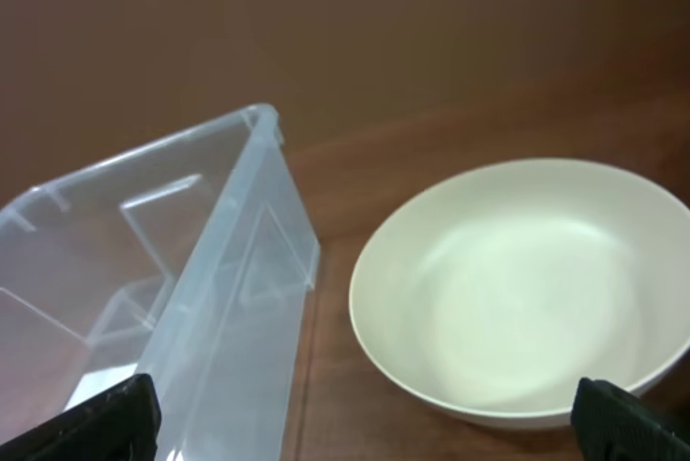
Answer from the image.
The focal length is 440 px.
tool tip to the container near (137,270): 44 cm
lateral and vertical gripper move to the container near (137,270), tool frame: left: 26 cm, then down: 15 cm
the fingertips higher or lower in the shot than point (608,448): higher
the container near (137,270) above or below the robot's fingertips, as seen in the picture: above
